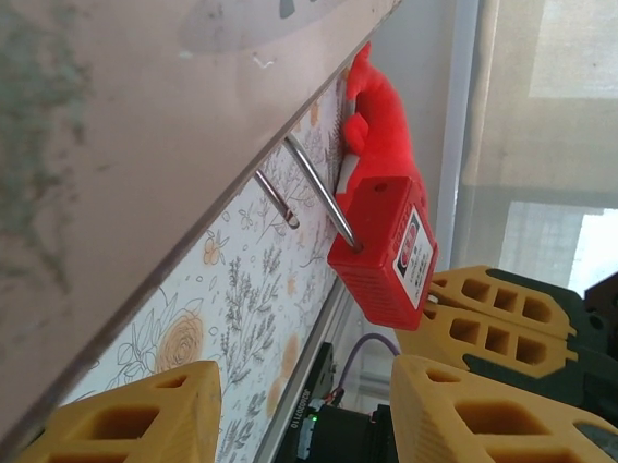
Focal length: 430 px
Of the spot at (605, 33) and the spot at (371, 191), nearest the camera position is the spot at (371, 191).
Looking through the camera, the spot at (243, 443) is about 29.5 cm away.
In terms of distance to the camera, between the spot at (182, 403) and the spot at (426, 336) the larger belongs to the spot at (426, 336).
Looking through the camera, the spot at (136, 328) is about 17.2 cm away.
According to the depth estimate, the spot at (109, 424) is 7.2 cm from the camera.
